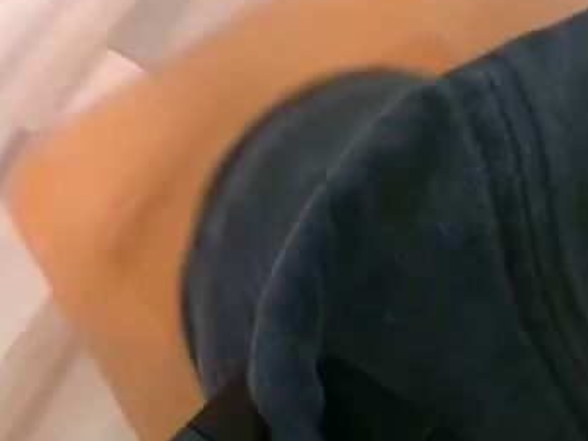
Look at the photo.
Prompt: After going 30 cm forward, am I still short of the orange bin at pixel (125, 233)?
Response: No

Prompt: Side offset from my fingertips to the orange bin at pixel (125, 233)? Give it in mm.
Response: It's 64 mm to the left.

